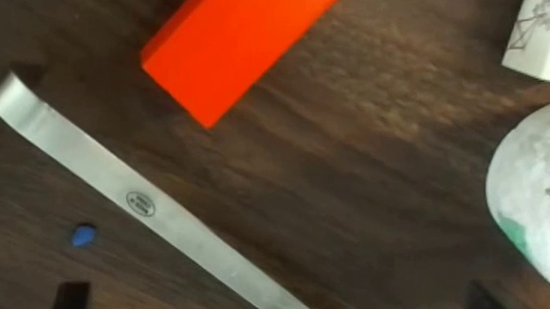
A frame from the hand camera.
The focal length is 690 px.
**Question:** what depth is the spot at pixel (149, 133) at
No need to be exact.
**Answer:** Roughly 25cm.

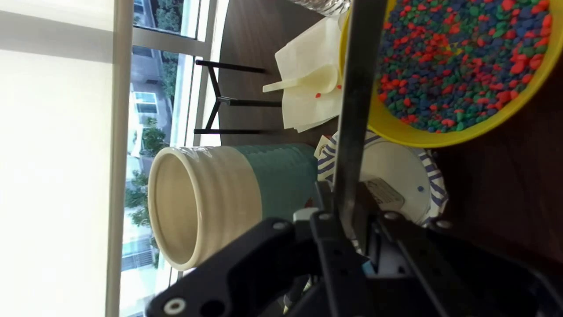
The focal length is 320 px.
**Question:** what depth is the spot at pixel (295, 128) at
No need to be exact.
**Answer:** Roughly 45cm.

